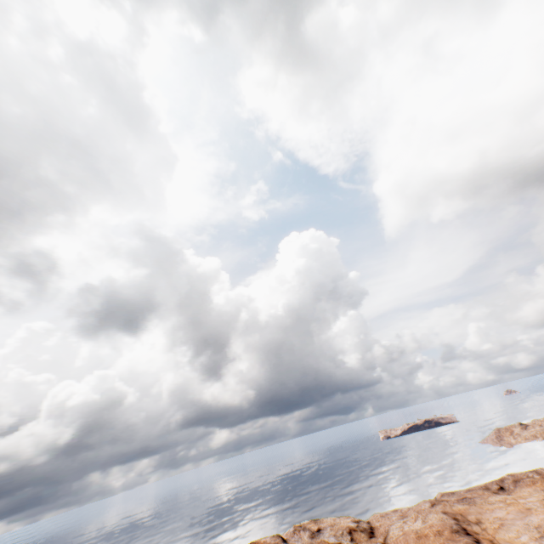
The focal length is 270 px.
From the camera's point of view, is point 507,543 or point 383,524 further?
point 383,524

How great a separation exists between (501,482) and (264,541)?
4498 centimetres

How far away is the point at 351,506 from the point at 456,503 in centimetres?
5396

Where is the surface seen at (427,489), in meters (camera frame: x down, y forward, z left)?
(59.68, 74.75, -42.86)

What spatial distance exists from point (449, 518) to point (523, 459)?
7324cm

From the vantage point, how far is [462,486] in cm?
7038

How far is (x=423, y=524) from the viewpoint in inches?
1267

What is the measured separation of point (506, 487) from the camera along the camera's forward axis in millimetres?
44438

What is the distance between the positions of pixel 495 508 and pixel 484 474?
5626cm

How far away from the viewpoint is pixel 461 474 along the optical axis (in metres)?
78.6

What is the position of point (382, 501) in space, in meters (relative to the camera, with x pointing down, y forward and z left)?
(63.06, 74.88, -30.30)

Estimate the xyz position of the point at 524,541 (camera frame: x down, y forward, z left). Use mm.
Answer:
(26179, 26469, -24525)

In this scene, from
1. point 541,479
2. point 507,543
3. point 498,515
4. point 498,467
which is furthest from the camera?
point 498,467

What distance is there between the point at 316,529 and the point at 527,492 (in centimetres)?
3508

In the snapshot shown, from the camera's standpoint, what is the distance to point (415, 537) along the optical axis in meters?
27.5

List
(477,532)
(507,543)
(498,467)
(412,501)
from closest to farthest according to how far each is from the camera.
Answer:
(507,543) → (477,532) → (412,501) → (498,467)

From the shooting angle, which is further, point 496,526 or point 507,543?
point 496,526

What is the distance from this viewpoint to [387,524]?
35531mm

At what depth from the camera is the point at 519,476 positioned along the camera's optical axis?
46.8m

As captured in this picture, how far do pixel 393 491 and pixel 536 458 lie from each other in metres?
40.5

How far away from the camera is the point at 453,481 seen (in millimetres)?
75312

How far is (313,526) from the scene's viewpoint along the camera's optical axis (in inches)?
1339

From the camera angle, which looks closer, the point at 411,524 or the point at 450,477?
the point at 411,524
